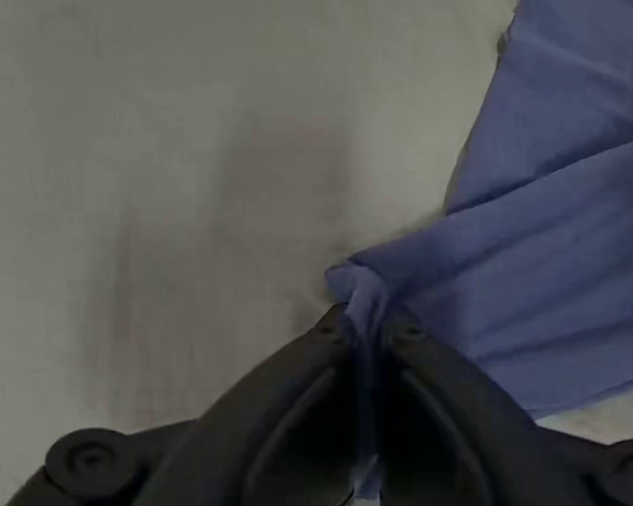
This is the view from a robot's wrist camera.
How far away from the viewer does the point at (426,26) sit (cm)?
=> I'd estimate 15.5 centimeters.
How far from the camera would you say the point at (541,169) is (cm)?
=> That's 14.2 centimeters.
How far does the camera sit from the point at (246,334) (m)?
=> Somewhere near 0.129 meters.
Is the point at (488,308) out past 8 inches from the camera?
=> No
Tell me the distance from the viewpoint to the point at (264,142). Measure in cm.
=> Somewhere near 14.2 centimeters.
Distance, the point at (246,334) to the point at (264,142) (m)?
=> Looks like 0.071 meters.
